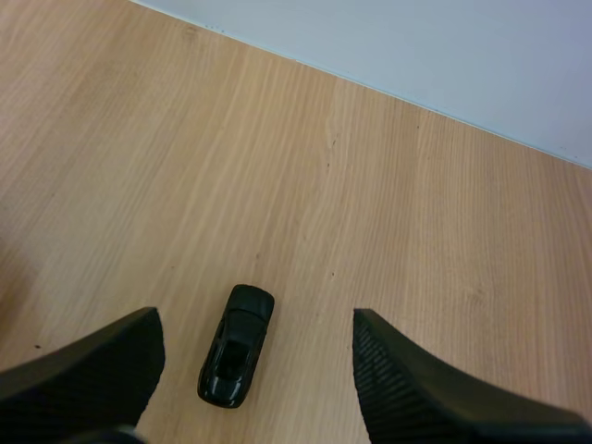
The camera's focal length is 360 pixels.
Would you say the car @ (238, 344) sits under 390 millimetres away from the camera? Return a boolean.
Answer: true
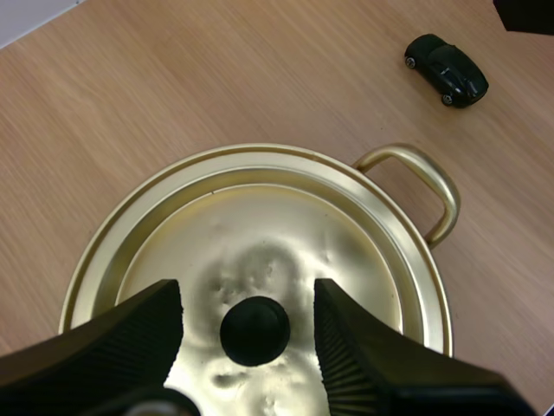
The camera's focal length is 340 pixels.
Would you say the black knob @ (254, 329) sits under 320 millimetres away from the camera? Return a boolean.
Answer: true
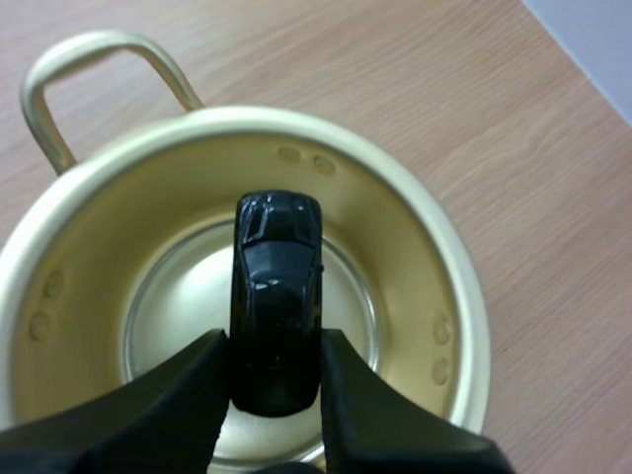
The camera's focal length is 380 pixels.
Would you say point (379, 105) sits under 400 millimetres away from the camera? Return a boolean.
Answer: true
